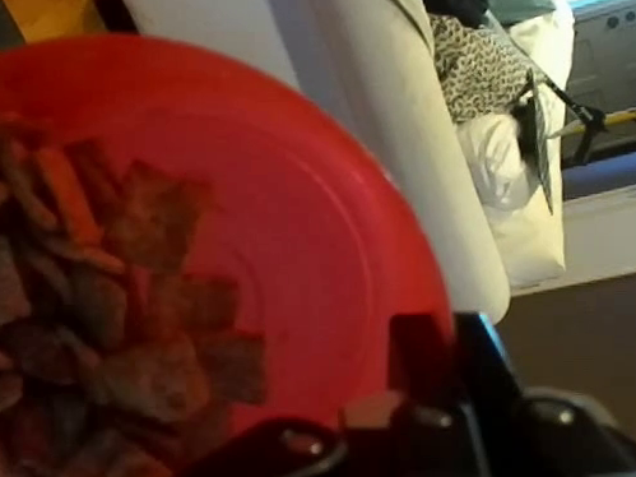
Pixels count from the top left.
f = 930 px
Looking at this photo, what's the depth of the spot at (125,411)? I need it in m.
0.159m
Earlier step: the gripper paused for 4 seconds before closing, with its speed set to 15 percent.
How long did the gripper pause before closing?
The gripper paused for 4 seconds before closing.
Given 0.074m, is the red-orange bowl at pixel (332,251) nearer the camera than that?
No
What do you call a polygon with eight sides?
An octagon
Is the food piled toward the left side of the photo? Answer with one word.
Yes
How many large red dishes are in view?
There is one large red dish in view.
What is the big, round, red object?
A plate or shallow bowl
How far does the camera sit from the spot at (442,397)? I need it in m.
0.136m
